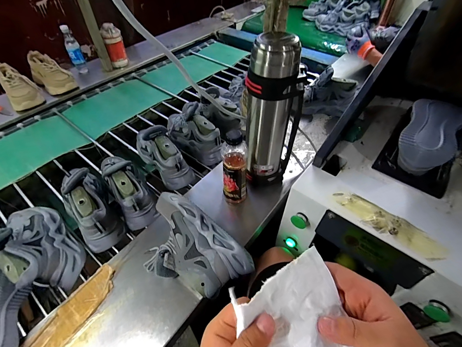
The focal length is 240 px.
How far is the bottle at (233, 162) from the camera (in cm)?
64.3
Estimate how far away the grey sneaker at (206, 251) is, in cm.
55.5
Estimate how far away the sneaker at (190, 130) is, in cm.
84.4
